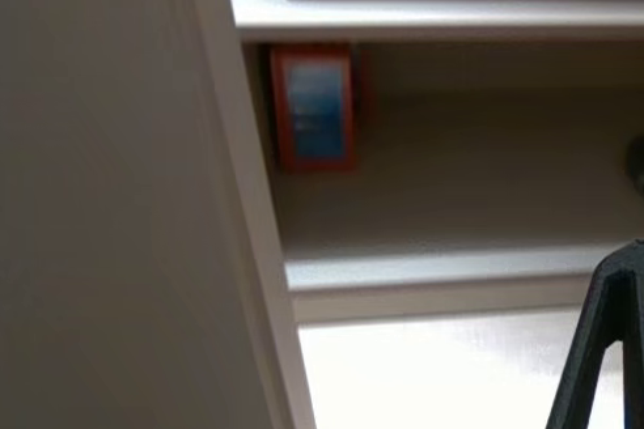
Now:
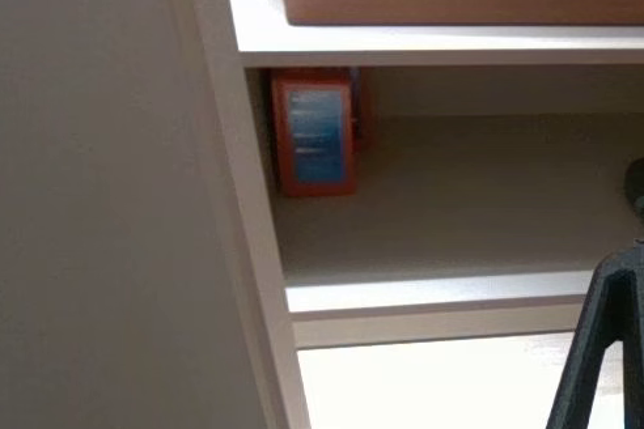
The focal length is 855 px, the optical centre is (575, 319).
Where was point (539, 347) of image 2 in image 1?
[540, 323]
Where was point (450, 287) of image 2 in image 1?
[451, 263]
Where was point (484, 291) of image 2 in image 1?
[485, 267]
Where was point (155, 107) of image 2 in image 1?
[151, 84]
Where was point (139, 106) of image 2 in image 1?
[135, 82]
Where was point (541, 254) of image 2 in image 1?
[541, 230]
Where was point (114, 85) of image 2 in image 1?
[109, 61]
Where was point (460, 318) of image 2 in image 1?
[461, 295]
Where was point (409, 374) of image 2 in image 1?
[409, 351]
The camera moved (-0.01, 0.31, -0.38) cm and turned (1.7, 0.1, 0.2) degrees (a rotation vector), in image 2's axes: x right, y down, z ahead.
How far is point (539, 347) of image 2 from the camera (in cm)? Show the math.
Match in image 1: (540, 323)
Lens distortion: small
With the camera's turn undone = (540, 323) rotated by (-1.7, -0.1, -0.2) degrees = (539, 349)
Disparity in y = 349 - 347 = 2 px, too small to triangulate
Depth by eye ≈ 118.5 cm
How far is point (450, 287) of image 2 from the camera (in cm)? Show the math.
Match in image 1: (451, 263)
Lens distortion: small
With the camera's turn undone = (451, 263) rotated by (-1.7, -0.1, -0.2) degrees = (450, 289)
Disparity in y = 289 - 287 = 2 px, too small to triangulate
Depth by eye ≈ 117.5 cm
